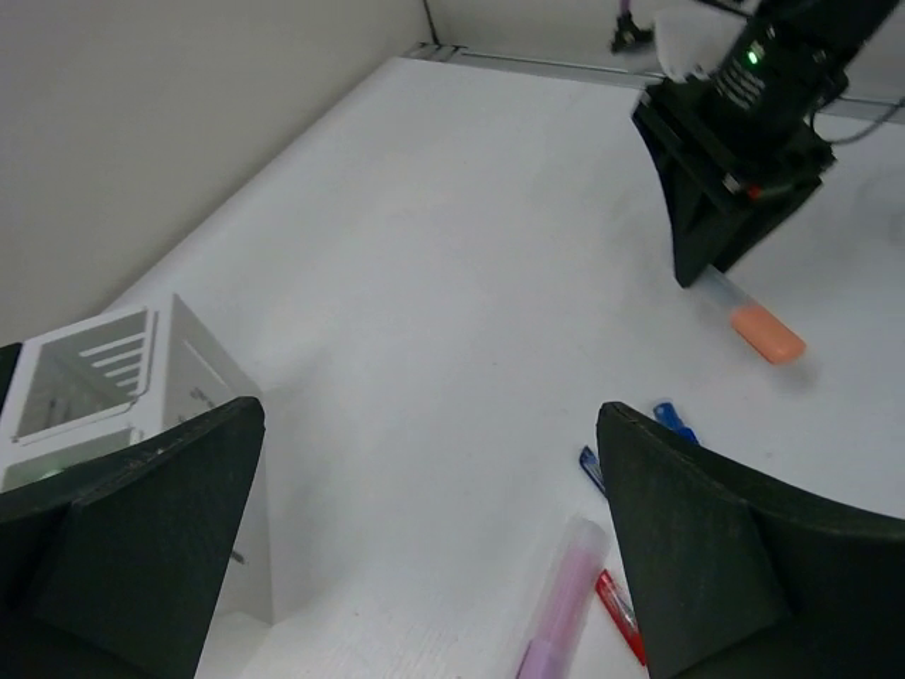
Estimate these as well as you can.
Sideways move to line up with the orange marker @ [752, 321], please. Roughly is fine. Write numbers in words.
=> right by twenty centimetres
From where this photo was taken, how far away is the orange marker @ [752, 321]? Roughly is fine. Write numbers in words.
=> thirty-four centimetres
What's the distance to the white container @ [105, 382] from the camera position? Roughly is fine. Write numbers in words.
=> thirty-nine centimetres
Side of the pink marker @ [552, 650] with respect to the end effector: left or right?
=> right
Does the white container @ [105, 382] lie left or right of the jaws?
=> left
